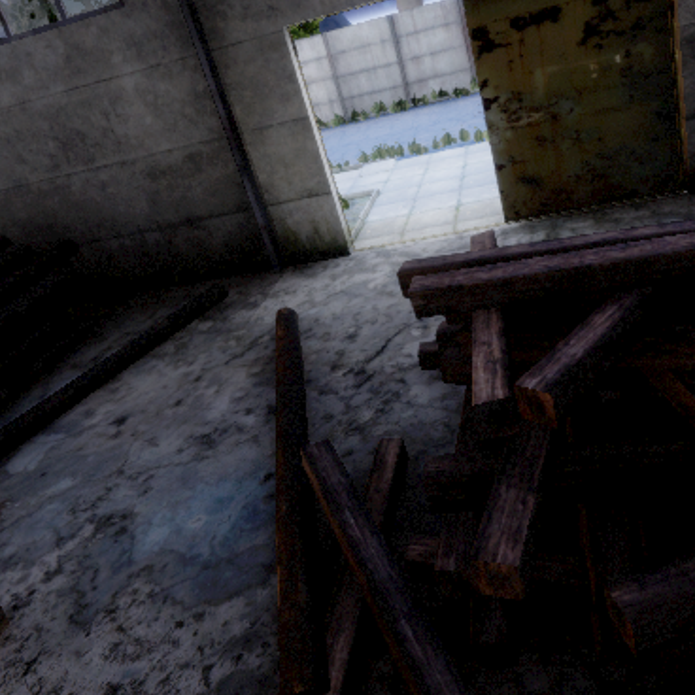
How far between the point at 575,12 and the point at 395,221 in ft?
16.7

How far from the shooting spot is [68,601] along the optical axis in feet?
18.0

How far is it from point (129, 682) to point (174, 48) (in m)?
8.55

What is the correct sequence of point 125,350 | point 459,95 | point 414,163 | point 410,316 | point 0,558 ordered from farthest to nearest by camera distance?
point 459,95 → point 414,163 → point 125,350 → point 410,316 → point 0,558

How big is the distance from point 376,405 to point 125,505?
2.64 metres

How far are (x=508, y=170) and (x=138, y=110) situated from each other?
20.6ft

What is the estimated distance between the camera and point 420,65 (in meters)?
23.8

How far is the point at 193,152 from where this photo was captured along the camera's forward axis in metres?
10.2

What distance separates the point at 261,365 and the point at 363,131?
54.3ft

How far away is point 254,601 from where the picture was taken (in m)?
4.89

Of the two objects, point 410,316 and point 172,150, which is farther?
point 172,150

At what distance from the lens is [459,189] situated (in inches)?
493

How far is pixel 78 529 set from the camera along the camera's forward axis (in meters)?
6.27

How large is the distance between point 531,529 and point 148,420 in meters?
5.62

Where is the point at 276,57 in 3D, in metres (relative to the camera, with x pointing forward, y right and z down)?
(9.03, -1.11, -4.58)

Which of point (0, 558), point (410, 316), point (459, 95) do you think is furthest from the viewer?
point (459, 95)

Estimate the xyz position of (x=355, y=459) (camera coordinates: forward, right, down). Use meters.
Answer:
(5.90, 0.10, 1.01)

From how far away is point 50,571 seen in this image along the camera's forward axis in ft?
19.3

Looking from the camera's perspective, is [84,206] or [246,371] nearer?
[246,371]

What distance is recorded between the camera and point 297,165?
9.92 m

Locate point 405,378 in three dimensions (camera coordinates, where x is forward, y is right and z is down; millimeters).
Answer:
(6805, 660, 301)

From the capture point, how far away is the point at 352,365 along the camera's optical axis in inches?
291

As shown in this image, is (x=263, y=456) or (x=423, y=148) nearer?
(x=263, y=456)
